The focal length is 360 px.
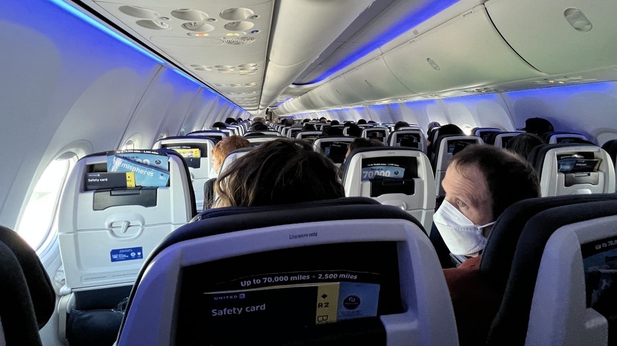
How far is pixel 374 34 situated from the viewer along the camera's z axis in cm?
754

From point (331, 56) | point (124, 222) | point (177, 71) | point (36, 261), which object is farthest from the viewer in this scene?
point (331, 56)

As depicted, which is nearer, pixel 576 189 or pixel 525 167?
pixel 525 167

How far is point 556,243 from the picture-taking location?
2.86ft

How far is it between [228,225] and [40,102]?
142 inches

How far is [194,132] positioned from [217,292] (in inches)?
308

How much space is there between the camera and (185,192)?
2594 millimetres

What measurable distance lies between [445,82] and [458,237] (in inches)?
250

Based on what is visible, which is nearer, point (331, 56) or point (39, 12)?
point (39, 12)

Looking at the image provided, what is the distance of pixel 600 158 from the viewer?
3.46 meters

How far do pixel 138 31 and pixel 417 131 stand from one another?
19.3ft

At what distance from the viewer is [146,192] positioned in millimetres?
2555

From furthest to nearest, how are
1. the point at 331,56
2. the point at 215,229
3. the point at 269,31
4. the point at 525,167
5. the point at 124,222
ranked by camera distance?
the point at 331,56 → the point at 269,31 → the point at 124,222 → the point at 525,167 → the point at 215,229

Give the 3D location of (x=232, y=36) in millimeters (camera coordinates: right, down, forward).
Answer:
(-859, -1560, 4090)

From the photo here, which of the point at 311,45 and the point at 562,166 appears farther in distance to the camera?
the point at 311,45

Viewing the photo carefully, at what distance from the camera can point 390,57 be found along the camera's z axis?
7.86 meters

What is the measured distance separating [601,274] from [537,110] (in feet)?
30.4

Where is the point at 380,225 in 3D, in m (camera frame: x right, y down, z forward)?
(0.16, 0.12, 0.80)

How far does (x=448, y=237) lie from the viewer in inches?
70.9

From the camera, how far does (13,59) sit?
2844 mm

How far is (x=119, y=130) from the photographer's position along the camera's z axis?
19.5 feet

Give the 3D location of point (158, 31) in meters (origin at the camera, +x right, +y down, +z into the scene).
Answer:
(-1.58, -1.50, 3.80)

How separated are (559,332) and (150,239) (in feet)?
8.26
